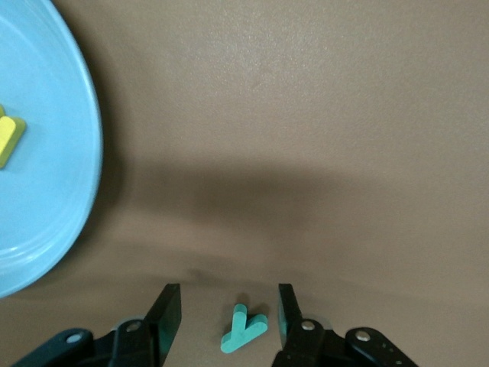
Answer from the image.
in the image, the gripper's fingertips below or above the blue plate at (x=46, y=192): Below.
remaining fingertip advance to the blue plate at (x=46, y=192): 0.8 cm.
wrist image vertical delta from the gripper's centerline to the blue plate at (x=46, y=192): Up by 5.9 cm.
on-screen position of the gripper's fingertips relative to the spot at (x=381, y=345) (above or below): Above.
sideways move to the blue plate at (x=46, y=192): Left by 10.4 cm.
